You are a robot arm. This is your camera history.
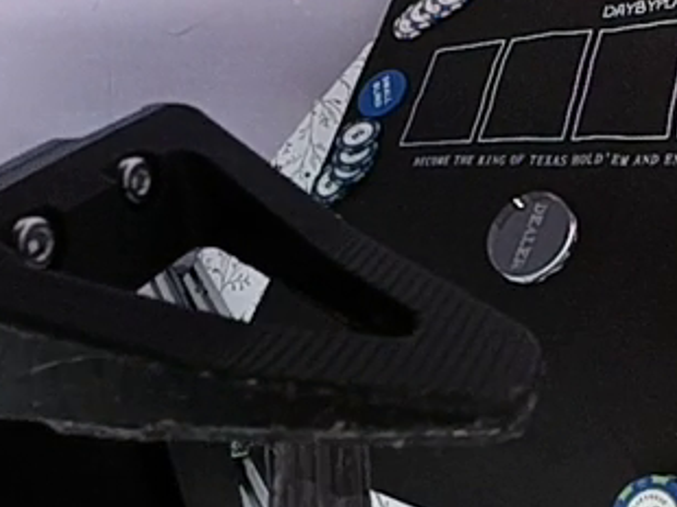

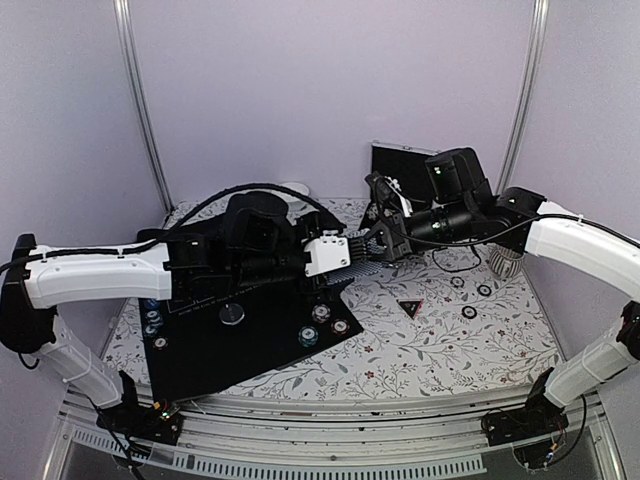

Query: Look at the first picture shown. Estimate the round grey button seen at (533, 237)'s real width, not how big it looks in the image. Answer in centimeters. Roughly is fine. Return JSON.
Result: {"estimate_cm": 6}
